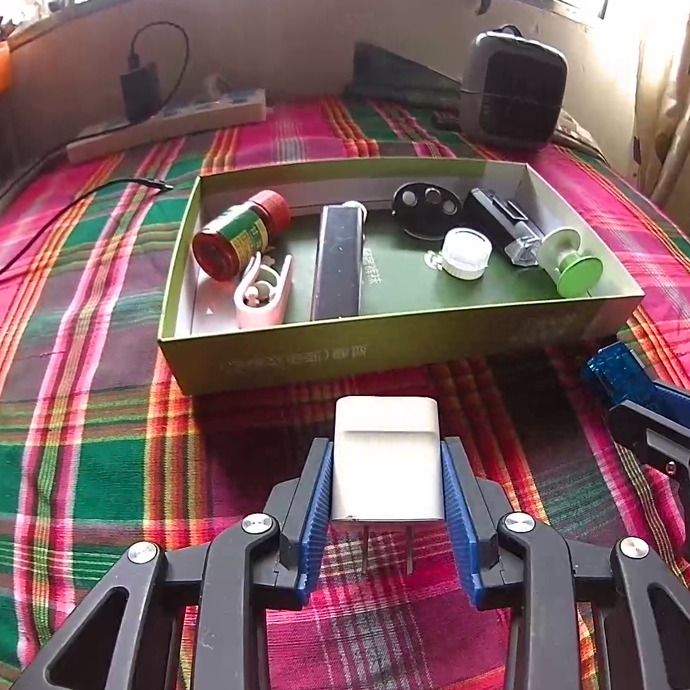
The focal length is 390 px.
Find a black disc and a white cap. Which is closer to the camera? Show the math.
Black disc: pixel (425, 205), depth ~ 23.5 cm
White cap: pixel (466, 252), depth ~ 21.0 cm
Comparison: 21.0 < 23.5
Closer to the camera: white cap
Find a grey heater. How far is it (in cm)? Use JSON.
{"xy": [514, 89], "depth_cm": 32.5}
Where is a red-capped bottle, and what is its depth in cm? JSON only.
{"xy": [240, 233], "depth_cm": 18.3}
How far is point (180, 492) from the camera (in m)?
0.13
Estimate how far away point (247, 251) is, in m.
0.19
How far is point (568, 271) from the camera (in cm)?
20.2
